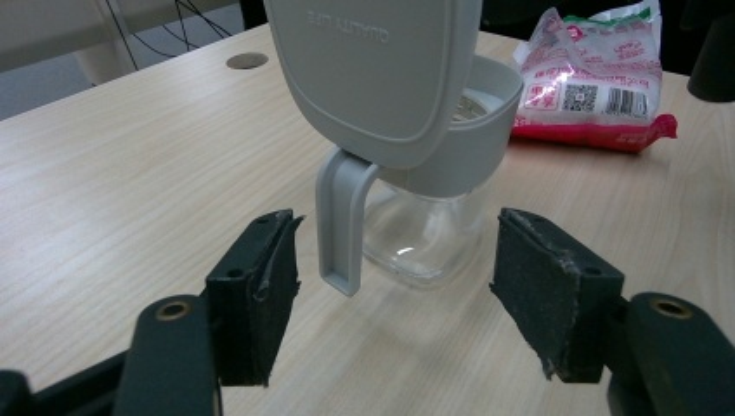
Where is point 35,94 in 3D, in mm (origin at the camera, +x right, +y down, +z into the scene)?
(-1616, -553, 1817)

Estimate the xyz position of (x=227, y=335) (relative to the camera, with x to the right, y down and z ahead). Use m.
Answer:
(-0.027, 0.024, 0.071)

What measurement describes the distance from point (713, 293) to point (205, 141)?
36.9 centimetres

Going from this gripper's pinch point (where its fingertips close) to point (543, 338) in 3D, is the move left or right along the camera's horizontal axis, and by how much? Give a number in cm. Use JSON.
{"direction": "right", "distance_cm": 2.9}

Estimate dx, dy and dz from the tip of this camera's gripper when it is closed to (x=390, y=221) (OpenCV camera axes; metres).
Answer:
(0.006, 0.001, 0.139)

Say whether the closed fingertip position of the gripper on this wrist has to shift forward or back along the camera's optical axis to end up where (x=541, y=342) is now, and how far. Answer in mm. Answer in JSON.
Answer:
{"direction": "back", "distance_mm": 31}

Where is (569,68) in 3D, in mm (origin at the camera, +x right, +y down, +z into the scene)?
(161, -112, 299)

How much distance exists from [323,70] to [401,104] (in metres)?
0.034

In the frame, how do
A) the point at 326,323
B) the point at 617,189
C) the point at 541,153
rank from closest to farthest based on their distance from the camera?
the point at 326,323
the point at 617,189
the point at 541,153

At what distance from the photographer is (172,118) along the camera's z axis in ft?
1.159

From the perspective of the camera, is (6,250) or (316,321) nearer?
(316,321)

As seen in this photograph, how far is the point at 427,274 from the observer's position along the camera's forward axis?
8.56 inches

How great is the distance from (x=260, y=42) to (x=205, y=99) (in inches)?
6.36

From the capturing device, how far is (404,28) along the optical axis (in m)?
0.101

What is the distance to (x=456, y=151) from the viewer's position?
0.151m

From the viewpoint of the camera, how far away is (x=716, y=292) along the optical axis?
0.211 metres

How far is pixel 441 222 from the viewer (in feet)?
0.822

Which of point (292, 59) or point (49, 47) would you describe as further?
point (49, 47)

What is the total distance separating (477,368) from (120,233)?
0.233 metres

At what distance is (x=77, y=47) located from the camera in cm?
134.3

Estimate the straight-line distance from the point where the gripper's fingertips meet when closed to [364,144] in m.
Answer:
0.042

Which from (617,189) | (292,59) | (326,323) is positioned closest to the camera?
(292,59)

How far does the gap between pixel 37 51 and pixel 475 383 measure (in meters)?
1.742

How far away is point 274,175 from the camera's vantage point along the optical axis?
0.946 ft

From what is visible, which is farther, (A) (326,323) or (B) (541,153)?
(B) (541,153)

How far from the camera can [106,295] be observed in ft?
0.695

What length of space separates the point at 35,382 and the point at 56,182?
0.168 metres
